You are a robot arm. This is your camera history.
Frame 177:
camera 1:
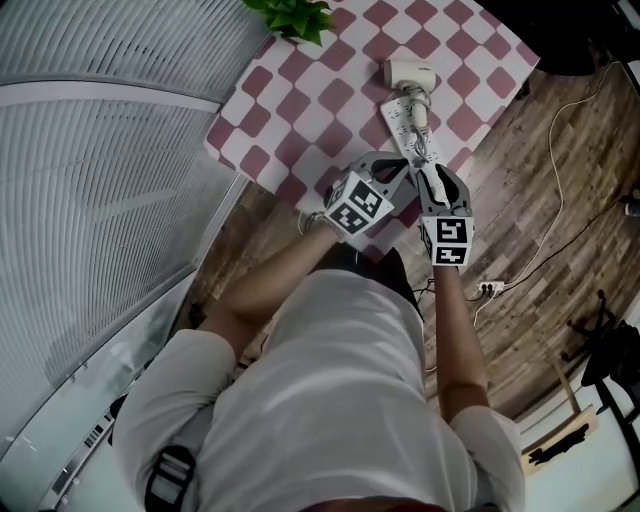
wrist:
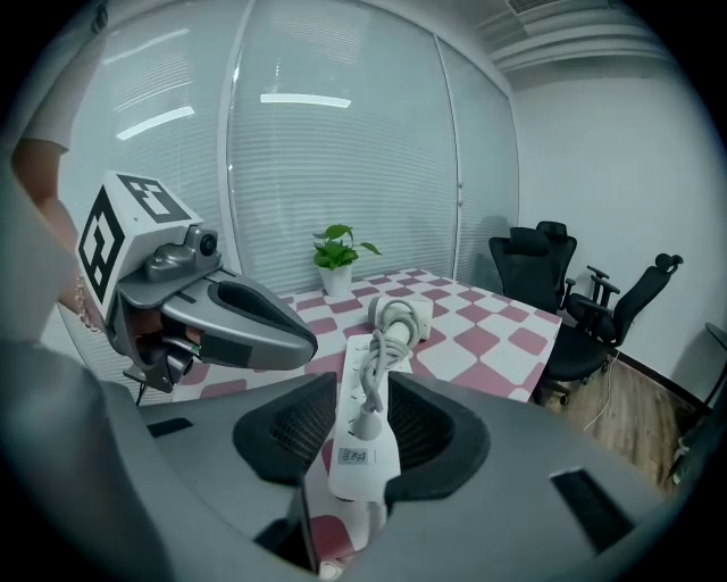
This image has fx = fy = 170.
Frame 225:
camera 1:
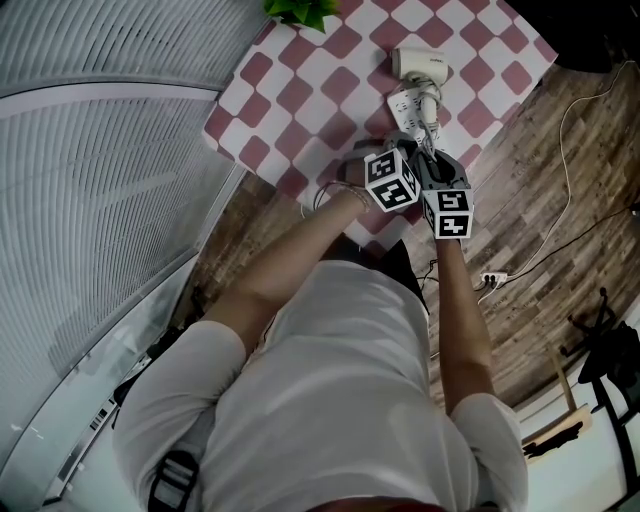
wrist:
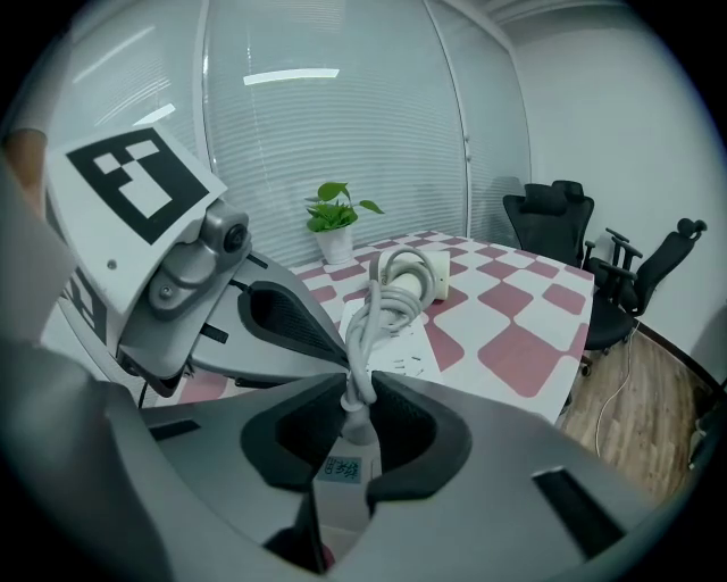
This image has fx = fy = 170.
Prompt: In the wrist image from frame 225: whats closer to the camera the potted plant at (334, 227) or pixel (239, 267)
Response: Pixel (239, 267) sits closer.

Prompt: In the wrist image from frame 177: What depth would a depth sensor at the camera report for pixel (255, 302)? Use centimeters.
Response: Maybe 13.0 centimetres.

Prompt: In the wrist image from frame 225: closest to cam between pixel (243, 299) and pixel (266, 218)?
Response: Should be pixel (243, 299).

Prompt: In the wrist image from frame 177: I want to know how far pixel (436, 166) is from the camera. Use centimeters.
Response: Somewhere near 73.6 centimetres.

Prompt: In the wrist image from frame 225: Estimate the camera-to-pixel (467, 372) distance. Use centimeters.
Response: It's about 14.0 centimetres away.

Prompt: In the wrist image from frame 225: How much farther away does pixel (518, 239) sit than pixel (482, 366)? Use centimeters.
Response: It's 63.2 centimetres farther away.

